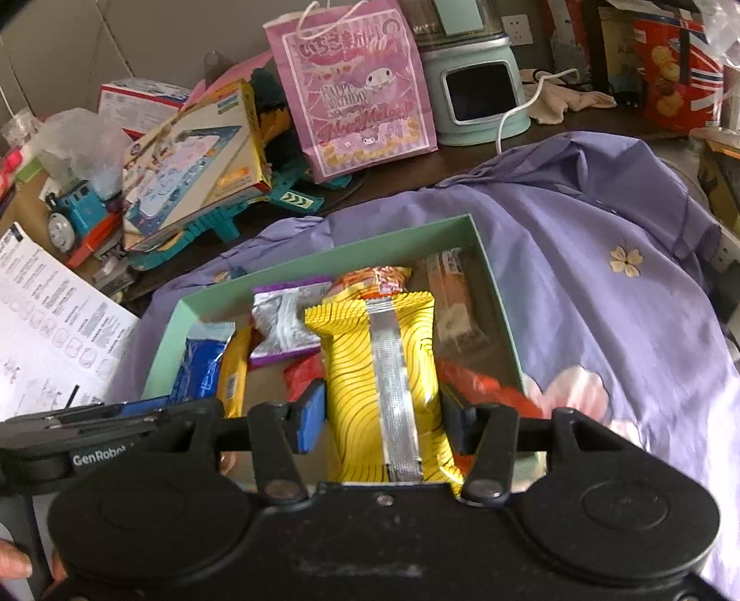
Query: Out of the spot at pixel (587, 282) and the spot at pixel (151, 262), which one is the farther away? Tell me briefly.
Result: The spot at pixel (151, 262) is more distant.
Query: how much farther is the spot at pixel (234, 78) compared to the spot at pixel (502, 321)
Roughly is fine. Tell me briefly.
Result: Depth difference is 27cm.
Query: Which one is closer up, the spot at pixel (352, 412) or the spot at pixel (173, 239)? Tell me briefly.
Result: Pretty sure it's the spot at pixel (352, 412).
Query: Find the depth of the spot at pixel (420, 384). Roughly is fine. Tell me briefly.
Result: Close to 13cm.
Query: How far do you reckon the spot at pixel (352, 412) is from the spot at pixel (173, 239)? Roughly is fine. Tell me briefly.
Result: Around 58cm.
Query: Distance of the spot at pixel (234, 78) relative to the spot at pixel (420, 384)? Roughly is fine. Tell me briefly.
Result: I get 67cm.
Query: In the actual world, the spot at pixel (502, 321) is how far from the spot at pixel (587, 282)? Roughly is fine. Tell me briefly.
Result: It comes to 12cm.
